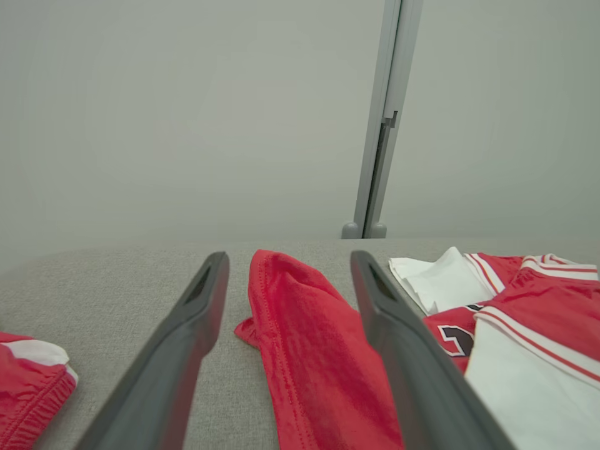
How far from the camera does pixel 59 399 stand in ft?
0.58

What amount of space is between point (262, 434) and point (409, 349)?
0.16 m

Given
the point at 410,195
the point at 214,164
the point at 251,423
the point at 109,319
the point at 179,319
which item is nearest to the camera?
the point at 179,319

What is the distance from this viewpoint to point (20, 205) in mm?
660

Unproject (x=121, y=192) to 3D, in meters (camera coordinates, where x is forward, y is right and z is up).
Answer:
(0.676, -0.395, 0.071)

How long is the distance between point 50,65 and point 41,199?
0.28 m

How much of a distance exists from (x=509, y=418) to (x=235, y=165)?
62.8 cm

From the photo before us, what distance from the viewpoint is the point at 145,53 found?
569 millimetres

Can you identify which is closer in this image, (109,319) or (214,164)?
(109,319)

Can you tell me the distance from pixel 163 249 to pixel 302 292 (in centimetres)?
26.2

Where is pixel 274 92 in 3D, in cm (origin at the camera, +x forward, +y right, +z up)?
(62.6, -5.2, 26.6)

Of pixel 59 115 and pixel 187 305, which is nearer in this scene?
pixel 187 305

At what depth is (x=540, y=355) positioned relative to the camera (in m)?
0.20

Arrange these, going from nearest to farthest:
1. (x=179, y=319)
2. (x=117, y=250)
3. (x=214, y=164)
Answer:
(x=179, y=319) → (x=117, y=250) → (x=214, y=164)

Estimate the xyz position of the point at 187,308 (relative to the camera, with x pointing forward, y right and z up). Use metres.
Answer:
(0.079, -0.030, -0.022)

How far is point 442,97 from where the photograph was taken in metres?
0.66

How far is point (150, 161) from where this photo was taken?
0.66 metres

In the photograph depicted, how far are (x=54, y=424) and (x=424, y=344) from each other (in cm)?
23.7

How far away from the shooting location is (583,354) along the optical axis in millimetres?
190

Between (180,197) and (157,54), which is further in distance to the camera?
(180,197)

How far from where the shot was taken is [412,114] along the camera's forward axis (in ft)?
2.21

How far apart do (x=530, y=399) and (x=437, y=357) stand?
152mm

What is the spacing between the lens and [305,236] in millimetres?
779
